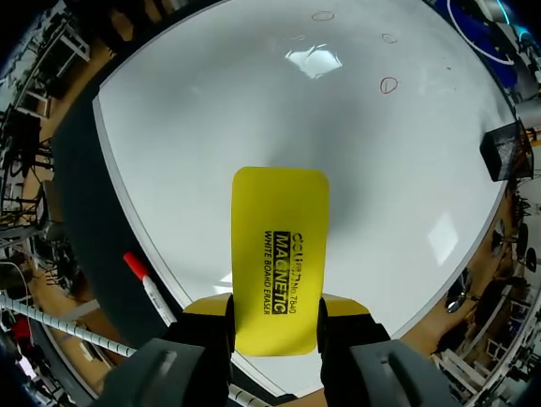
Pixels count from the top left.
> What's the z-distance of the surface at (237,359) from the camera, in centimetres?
Approximately 17.6 cm.
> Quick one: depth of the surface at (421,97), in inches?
Approximately 7.2 in.
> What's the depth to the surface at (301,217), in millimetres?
Approximately 90 mm.
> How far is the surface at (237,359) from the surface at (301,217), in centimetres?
Approximately 20.3 cm.
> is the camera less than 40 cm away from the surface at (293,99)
Yep.
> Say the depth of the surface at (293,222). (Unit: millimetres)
Approximately 89 mm.
